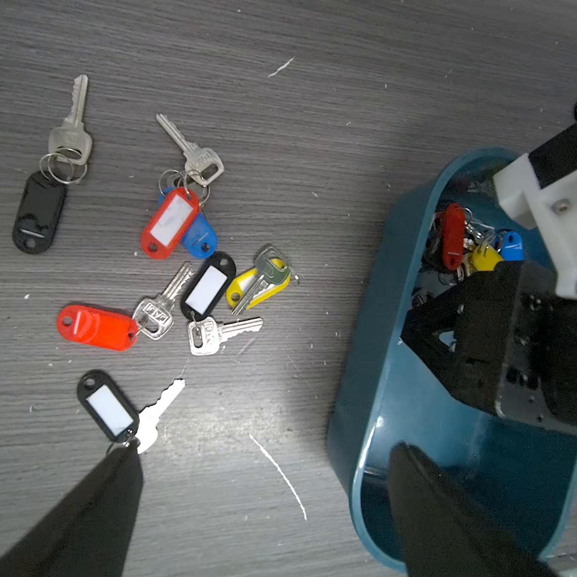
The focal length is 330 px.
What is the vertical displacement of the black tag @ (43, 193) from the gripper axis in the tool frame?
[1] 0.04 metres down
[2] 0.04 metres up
[2] 0.04 metres up
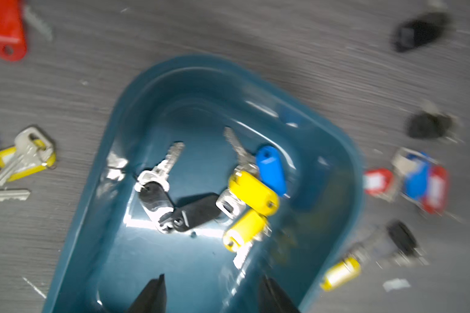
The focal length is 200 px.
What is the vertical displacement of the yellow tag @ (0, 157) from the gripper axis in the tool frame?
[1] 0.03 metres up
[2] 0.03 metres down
[1] 0.03 metres up
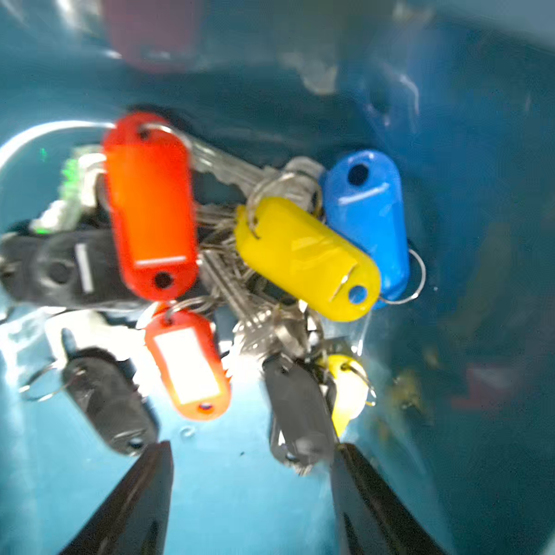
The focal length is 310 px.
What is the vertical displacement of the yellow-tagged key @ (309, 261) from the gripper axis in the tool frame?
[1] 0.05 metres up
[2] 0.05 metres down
[1] 0.05 metres up
